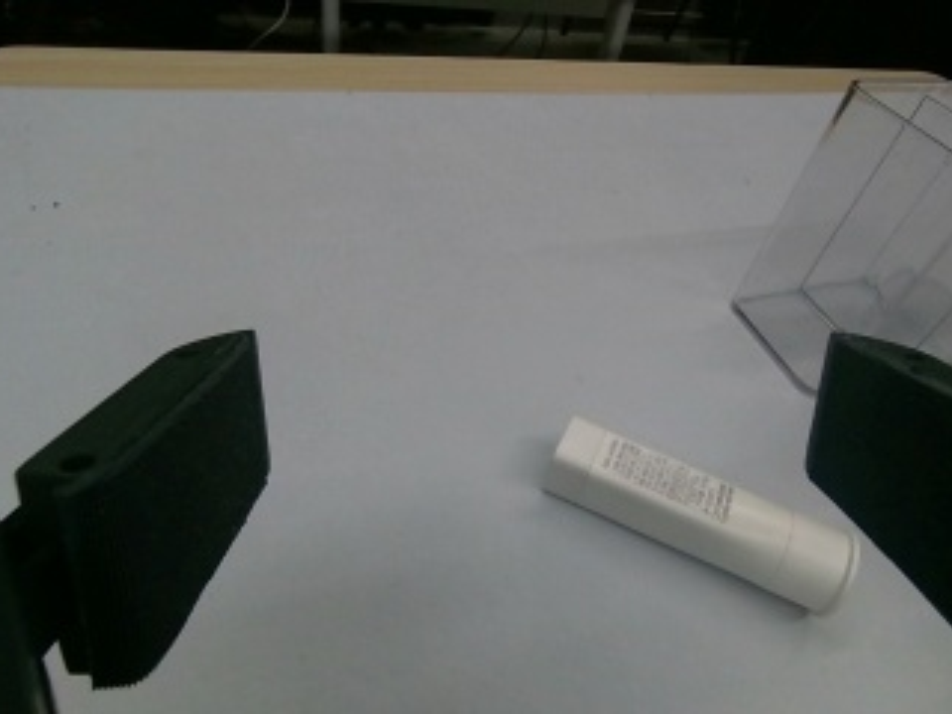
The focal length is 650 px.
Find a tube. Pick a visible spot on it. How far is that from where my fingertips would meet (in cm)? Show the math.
Where the fingertips would meet: pixel (552, 400), depth ≈ 11.4 cm
Tube: pixel (697, 510), depth ≈ 19.0 cm
Ahead = object depth − fingertip depth = 19.0 − 11.4 = 7.6 cm
Right of the fingertips ≈ 4.9 cm
Down from the fingertips ≈ 3.7 cm
Total distance = √(ahead² + right² + down²) = √(7.6² + 4.9² + 3.7²) = 9.8 cm
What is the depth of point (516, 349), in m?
0.254
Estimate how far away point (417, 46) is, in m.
1.904
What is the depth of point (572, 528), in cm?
20.4
